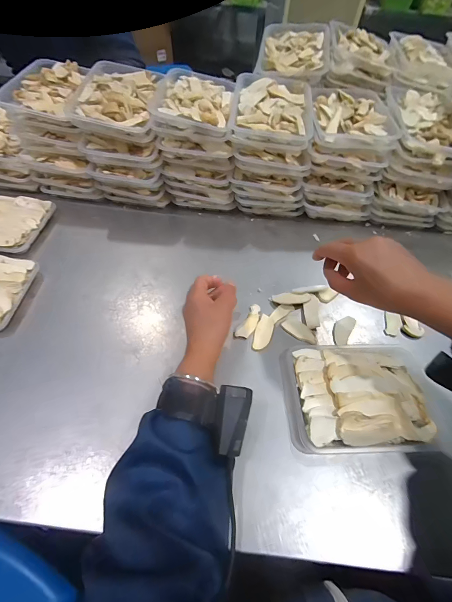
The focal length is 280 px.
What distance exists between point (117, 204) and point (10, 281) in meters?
0.257

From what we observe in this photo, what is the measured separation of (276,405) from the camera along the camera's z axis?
1.206ft

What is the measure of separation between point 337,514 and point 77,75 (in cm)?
80.7

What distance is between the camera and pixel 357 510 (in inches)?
12.23

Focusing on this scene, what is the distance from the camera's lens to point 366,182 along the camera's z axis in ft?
1.742

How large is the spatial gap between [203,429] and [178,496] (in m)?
0.063

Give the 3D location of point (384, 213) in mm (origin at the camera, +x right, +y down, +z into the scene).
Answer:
(314, -174, 562)

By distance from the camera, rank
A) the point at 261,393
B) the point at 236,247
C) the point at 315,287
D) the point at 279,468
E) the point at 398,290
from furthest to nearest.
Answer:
the point at 236,247
the point at 315,287
the point at 261,393
the point at 279,468
the point at 398,290

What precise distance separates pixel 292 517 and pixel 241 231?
46.2 centimetres

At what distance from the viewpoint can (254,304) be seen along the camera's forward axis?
1.505ft

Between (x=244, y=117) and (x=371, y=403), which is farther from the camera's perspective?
(x=244, y=117)

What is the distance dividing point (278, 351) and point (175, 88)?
495 mm

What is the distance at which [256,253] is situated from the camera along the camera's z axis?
0.544 meters

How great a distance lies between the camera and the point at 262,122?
1.535 ft

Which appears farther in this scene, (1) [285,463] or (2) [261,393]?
(2) [261,393]

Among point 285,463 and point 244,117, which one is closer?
point 285,463

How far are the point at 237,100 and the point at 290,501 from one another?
0.604m

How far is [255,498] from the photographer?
31.3 centimetres

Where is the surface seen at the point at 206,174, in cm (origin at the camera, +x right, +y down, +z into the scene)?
(-3.8, -24.0, 53.6)

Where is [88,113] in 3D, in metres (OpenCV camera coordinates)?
(-0.227, -0.308, 0.466)

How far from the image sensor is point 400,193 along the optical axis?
53.4 cm

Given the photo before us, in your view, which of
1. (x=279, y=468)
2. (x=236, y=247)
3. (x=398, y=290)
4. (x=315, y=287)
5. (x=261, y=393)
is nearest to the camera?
(x=398, y=290)

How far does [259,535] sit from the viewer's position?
293 millimetres
